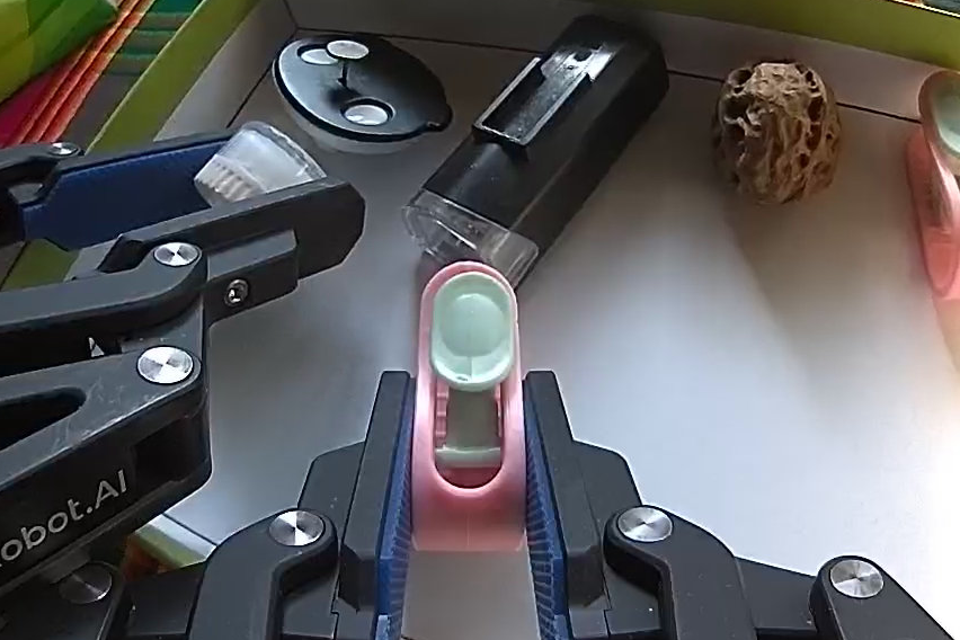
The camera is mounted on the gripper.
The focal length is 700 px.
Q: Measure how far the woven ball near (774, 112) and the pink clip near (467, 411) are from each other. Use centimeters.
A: 8.1 centimeters
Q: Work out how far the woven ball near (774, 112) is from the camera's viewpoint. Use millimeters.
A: 124 millimeters
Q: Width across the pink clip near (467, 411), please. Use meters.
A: 0.017 meters
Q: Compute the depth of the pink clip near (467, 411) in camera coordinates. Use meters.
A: 0.107 meters
